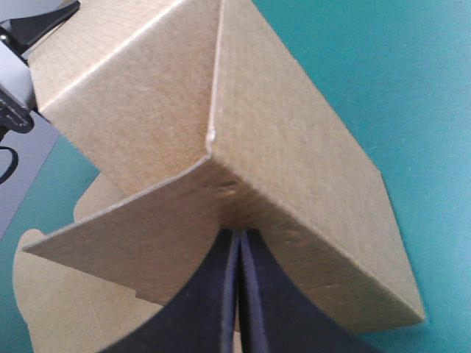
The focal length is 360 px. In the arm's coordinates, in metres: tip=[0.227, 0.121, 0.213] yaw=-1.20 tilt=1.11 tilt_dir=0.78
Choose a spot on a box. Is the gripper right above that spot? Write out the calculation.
Box: pixel (294, 147)
Where the gripper would land: (329, 299)
Error right in the image ≈ 0.020 m, ignoring height (the point only appears left of the landing spot because of the viewpoint)
Error up in the image ≈ 0.040 m
Image right, in the arm's axes = (cos(yaw), sin(yaw)) = (cos(-1.20), sin(-1.20)) = (0.362, -0.932)
Image up, in the arm's axes = (-sin(yaw), cos(yaw)) = (0.932, 0.362)
Move = error right * image right + error up * image up = 0.020 * (0.362, -0.932) + 0.040 * (0.932, 0.362) = (0.045, -0.004) m
New position = tip + move = (0.227, 0.121) + (0.045, -0.004) = (0.272, 0.117) m
Length of the move = sqrt(0.045^2 + (-0.004)^2) = 0.045 m
Lined up (within 0.02 m)? 0.045 >= 0.02, so no
